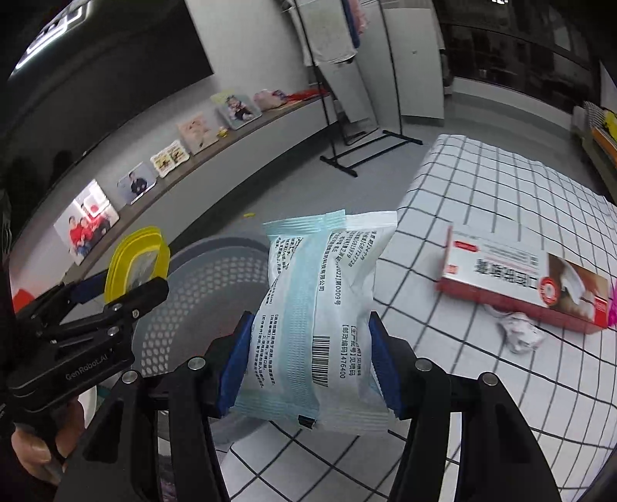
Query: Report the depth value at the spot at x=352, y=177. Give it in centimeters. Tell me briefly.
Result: Relative to the camera, the spot at x=352, y=177 sits at a depth of 116.1 cm.
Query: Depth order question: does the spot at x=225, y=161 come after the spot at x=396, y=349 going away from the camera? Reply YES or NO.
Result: YES
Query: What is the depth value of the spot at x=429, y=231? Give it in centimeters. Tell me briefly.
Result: The distance from the camera to the spot at x=429, y=231 is 24.9 cm.
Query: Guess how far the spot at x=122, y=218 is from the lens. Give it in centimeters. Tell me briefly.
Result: The spot at x=122, y=218 sits 74.6 cm from the camera.
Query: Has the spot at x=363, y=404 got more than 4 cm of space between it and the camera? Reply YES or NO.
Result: YES
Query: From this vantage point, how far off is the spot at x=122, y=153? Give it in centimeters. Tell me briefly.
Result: In this image, the depth of the spot at x=122, y=153 is roughly 73.3 cm.
